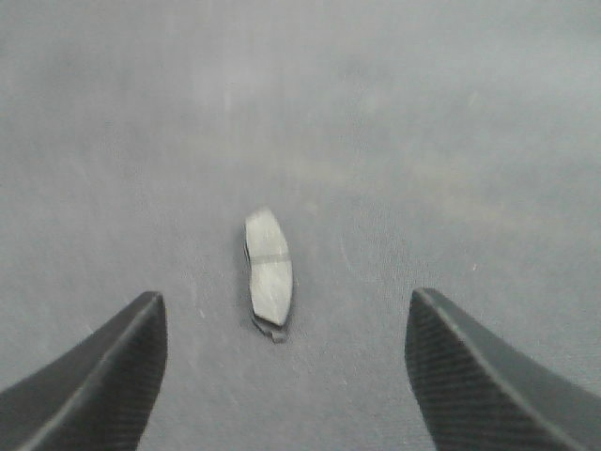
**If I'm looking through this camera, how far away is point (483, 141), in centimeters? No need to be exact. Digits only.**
48

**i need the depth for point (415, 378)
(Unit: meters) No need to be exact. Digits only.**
0.12

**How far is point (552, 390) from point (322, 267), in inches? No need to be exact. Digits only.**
12

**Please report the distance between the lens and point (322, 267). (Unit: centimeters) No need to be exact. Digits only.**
37

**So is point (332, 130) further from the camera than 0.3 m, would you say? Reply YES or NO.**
YES

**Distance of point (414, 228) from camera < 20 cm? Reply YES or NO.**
NO

